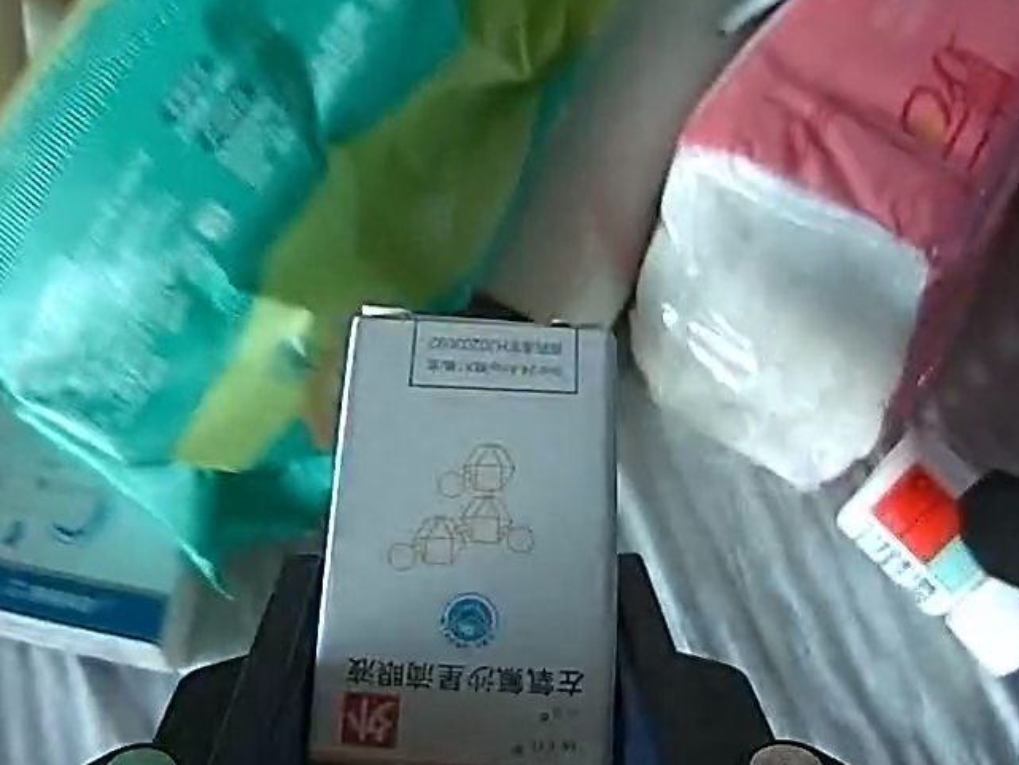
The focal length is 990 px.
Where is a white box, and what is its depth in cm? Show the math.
Position in the image: (469, 579)
Endpoints: (321, 581), (615, 597)
Apparent size = sqrt((615 - 321)**2 + (597 - 581)**2) = 294 px
Real size ~ 3.2 cm
Depth = focal length * real size / apparent size = 990 * 3.2 / 294 = 10.8 cm
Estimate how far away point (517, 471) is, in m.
0.108
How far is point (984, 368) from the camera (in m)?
0.298
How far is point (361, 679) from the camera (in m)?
0.098
